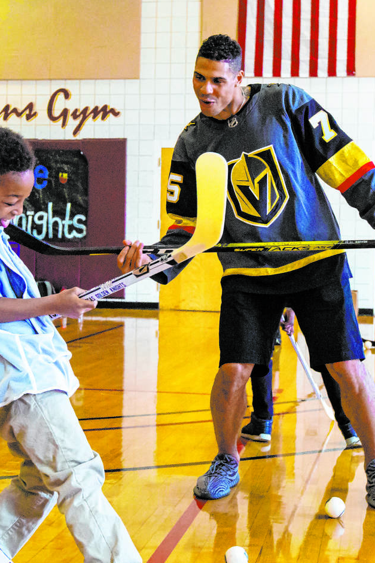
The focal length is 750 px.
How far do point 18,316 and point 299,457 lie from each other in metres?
1.88

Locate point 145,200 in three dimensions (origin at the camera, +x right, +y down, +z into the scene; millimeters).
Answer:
(-538, -1035, 9618)

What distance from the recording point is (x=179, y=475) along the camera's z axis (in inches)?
113

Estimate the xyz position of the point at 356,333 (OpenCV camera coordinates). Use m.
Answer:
(0.58, 0.18, 2.54)

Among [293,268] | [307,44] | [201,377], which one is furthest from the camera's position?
[307,44]

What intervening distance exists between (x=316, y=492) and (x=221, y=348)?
0.62m

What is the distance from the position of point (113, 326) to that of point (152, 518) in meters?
5.43

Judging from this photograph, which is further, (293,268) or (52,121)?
(52,121)

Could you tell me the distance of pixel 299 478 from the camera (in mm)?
2834

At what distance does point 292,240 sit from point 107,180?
289 inches

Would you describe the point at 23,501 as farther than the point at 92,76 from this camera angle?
No

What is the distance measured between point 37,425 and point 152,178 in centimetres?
820

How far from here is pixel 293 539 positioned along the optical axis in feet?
7.32

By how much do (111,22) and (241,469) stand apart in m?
7.78

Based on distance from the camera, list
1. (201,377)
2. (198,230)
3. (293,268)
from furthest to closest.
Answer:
(201,377)
(293,268)
(198,230)

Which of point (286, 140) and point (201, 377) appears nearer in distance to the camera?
point (286, 140)

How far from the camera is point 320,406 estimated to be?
4195 millimetres

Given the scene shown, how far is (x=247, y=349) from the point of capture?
8.51 feet

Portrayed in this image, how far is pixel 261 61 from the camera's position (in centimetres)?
919

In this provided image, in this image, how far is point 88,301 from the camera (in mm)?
1546

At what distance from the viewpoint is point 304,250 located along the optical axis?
2.43m

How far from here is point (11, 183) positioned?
165 centimetres

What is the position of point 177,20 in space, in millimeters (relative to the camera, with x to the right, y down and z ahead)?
(-128, -3256, 9453)
